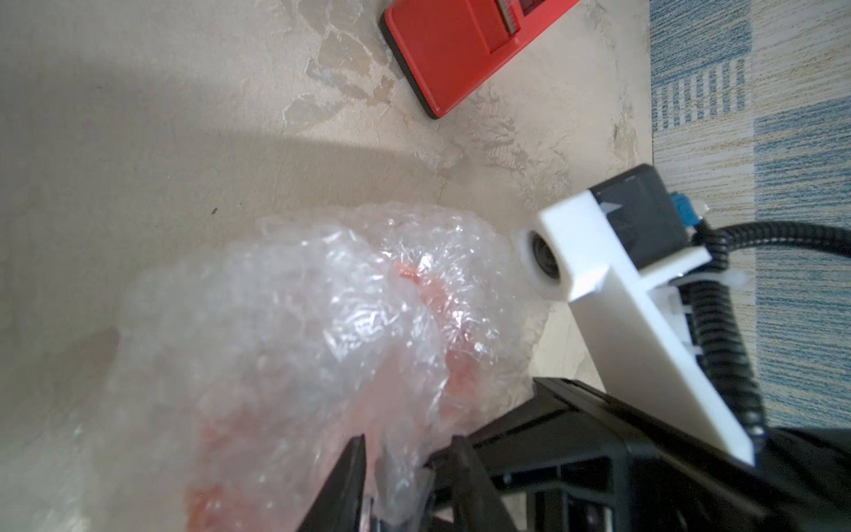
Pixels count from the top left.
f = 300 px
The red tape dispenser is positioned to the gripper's right.
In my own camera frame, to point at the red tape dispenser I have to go up.
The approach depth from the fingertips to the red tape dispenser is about 121 mm.
